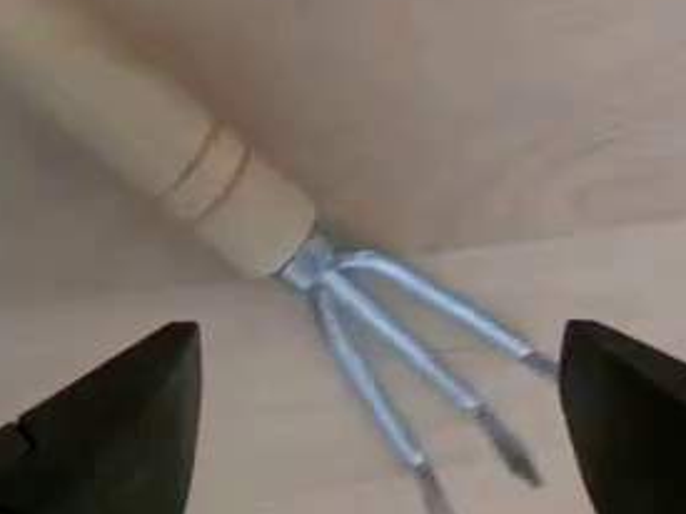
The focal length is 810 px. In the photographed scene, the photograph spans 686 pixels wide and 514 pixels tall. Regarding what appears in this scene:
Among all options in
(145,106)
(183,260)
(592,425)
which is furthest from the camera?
(183,260)

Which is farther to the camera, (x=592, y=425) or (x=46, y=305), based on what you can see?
(x=46, y=305)

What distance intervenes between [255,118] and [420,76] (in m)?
0.032

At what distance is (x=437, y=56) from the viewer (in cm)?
15.0

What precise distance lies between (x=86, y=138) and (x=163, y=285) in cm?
3.2

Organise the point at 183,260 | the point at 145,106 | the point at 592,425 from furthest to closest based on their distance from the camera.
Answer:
the point at 183,260, the point at 145,106, the point at 592,425

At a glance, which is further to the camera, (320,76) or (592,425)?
(320,76)

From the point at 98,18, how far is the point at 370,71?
4.9 cm

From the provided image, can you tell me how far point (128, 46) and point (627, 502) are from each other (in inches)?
3.96

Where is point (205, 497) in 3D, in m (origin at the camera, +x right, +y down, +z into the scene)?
(-0.028, 0.048, 0.163)

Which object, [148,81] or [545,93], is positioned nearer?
[148,81]

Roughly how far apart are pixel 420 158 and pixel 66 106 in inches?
2.58

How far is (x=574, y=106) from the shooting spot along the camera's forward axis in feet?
0.521

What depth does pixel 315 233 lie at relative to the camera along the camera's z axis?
148mm

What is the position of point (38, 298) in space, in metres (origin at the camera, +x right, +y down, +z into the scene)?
(-0.056, 0.007, 0.144)

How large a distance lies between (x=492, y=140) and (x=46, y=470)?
0.373 ft

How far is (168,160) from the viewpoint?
133 mm

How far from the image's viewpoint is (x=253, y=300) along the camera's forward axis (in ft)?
0.506

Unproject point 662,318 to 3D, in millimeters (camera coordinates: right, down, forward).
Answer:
(68, 13, 177)

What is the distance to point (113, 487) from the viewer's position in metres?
0.072

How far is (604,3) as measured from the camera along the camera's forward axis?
15.4cm

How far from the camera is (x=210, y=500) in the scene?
16.4 cm

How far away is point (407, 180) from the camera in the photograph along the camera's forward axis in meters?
0.155
